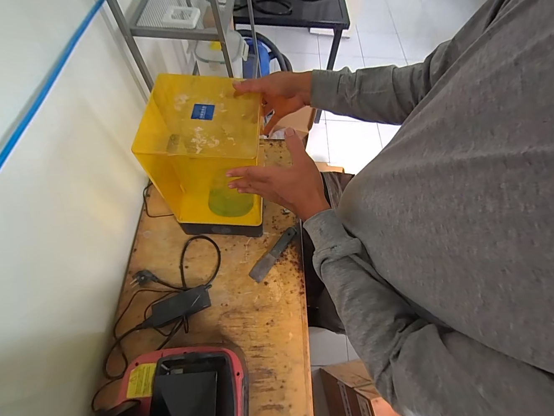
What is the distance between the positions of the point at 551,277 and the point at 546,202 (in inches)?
1.84

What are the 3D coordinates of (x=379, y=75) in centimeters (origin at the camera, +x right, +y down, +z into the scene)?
(18.1, -23.5, 44.3)

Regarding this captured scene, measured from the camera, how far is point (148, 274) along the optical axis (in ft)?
2.212

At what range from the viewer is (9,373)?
1.296 feet

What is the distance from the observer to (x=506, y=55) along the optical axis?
0.207 m

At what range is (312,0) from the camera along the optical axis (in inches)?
49.04

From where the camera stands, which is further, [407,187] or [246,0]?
[246,0]

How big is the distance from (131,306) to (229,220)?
0.329 m

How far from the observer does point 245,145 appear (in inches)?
17.21

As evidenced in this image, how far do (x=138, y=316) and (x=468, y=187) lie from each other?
0.726 m

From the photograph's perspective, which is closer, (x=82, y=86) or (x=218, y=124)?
(x=218, y=124)

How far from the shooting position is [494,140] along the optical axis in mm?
201

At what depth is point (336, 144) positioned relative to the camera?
160.3 cm

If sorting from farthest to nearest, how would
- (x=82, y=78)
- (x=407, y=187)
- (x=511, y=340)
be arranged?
(x=82, y=78)
(x=407, y=187)
(x=511, y=340)

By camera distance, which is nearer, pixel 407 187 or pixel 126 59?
pixel 407 187

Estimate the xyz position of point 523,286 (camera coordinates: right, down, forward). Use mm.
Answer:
(167, 53, 169)

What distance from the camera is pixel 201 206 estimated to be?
675mm

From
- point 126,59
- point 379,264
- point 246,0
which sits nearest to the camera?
point 379,264

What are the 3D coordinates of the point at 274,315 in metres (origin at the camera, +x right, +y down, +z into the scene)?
(-0.008, 0.284, 0.656)

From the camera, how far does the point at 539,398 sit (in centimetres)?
16.2

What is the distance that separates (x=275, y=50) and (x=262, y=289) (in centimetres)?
165.8

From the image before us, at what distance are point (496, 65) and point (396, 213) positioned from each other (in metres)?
0.156

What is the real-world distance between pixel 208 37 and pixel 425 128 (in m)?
0.604
